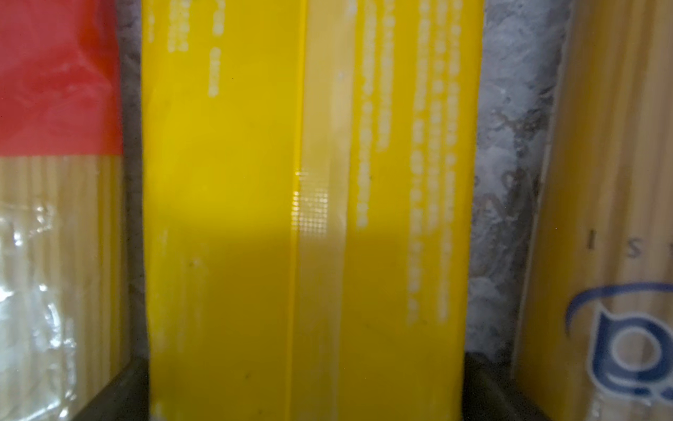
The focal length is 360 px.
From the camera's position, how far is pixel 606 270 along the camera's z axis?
0.275ft

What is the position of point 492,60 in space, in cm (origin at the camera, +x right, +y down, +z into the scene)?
(4.2, -3.9, 9.8)

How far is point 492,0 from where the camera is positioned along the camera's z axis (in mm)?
96

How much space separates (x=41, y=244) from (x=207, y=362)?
0.05 m

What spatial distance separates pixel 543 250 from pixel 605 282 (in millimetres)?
13

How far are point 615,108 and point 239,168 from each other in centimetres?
8.2

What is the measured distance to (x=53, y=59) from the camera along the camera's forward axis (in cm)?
7.2

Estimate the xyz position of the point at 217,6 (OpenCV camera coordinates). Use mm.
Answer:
(-26, -41, 70)

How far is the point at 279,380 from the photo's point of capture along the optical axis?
77 mm

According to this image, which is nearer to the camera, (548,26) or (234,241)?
(234,241)

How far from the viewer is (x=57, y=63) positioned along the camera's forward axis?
72 mm

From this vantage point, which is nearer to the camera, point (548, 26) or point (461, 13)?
point (461, 13)

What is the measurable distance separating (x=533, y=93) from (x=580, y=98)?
0.01 metres

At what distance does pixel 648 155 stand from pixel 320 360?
3.12 inches

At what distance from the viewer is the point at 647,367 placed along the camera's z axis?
84 millimetres

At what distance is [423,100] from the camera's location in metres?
0.07

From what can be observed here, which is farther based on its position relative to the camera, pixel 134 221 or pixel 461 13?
pixel 134 221

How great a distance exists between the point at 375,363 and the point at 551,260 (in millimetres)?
48

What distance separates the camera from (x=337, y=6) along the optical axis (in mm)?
70

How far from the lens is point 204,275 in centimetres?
7.5

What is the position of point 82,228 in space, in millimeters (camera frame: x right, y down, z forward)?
(-62, 4, 81)
